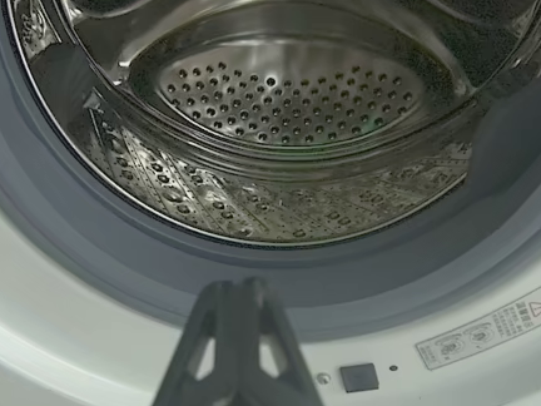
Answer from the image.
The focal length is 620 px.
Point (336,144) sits 75cm from the camera.
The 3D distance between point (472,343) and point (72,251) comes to 24cm.
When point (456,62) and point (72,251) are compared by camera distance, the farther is point (456,62).
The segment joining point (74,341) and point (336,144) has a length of 44cm.
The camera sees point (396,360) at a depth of 38cm.
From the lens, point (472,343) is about 37cm away.
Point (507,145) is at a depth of 35cm.
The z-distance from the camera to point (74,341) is 39cm.
